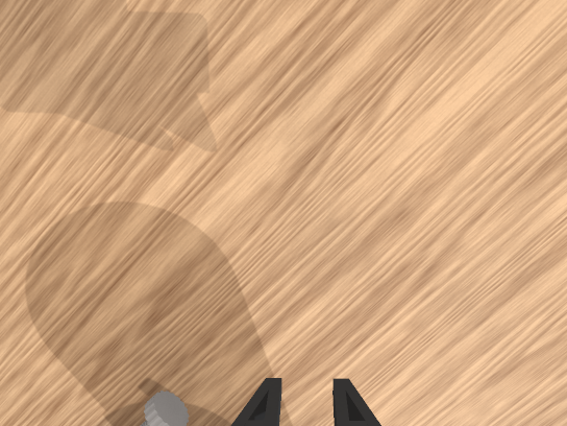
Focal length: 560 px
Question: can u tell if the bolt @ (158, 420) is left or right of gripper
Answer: Left.

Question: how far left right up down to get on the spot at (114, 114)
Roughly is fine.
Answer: Left by 7 cm / up by 5 cm.

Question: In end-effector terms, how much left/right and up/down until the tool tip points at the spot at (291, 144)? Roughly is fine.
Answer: Left by 1 cm / up by 4 cm.

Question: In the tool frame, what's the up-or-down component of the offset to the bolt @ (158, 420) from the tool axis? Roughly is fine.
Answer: Down by 8 cm.

